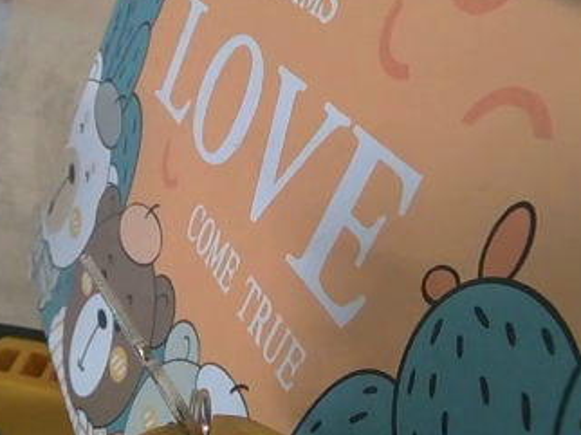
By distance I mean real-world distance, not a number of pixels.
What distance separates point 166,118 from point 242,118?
0.098 ft

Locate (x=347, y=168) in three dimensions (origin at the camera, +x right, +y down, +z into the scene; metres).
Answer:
(0.008, -0.007, 0.106)

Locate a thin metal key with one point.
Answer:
[183, 405]

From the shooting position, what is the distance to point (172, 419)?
13.2 centimetres

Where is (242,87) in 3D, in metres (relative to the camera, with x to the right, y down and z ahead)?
(-0.009, -0.024, 0.132)

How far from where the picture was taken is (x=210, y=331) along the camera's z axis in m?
0.125

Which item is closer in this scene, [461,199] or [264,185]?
[461,199]

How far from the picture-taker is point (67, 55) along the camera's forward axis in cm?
45.4

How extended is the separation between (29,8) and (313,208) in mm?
523

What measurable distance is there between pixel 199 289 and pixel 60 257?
0.242ft

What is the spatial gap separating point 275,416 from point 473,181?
0.046 m

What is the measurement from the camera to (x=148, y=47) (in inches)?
6.54

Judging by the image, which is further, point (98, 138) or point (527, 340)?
point (98, 138)

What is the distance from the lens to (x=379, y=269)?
0.097m

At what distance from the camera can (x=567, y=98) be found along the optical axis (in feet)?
0.268

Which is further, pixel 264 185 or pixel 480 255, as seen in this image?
pixel 264 185

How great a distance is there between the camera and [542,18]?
0.282 ft

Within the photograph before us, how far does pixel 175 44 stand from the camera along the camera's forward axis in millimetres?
155
